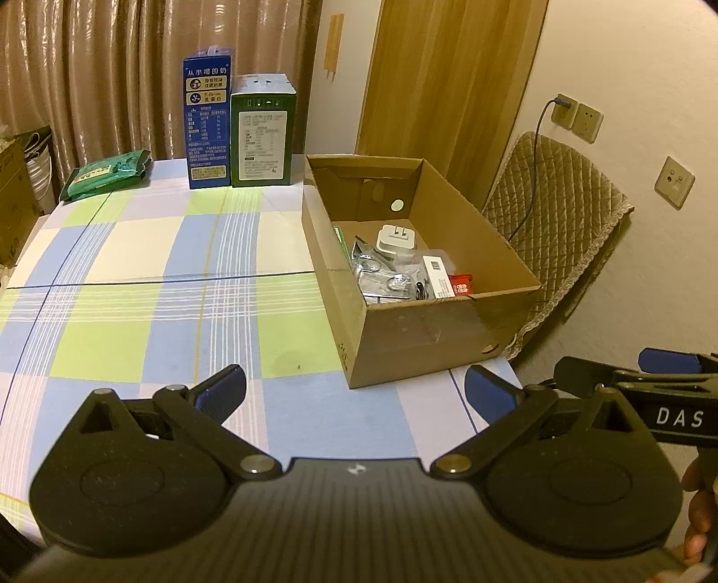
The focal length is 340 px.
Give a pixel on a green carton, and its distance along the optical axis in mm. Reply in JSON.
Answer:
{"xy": [264, 130], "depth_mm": 560}

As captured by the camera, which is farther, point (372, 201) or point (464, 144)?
point (464, 144)

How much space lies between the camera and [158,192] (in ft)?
1.915

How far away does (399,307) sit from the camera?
0.896 feet

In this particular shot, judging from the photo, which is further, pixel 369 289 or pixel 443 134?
pixel 443 134

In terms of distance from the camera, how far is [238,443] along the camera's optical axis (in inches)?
2.58

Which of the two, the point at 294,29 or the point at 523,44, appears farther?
the point at 294,29

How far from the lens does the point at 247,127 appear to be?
54.7 cm

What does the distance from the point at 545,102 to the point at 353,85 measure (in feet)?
1.802

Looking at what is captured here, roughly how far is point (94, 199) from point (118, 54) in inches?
40.20

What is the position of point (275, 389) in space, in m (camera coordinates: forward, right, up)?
(0.335, -0.085, -0.107)

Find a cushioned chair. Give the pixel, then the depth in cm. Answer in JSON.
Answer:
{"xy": [561, 211], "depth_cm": 69.7}

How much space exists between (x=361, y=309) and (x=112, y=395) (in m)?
0.213

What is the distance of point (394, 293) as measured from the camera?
0.386m

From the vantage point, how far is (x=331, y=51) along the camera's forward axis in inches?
36.24

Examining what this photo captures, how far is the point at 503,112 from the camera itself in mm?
832

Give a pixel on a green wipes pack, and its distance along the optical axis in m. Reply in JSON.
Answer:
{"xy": [108, 173], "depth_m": 0.537}

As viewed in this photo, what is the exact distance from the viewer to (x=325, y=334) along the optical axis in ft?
1.316

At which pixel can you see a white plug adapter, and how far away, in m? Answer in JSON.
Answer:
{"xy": [396, 240], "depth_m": 0.513}

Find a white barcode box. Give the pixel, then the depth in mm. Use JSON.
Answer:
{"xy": [438, 271], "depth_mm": 415}

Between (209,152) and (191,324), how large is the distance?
365 millimetres

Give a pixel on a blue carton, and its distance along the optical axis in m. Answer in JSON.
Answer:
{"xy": [207, 121], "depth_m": 0.521}

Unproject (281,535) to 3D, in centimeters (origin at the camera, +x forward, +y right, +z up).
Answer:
(4.1, -1.2, -3.9)
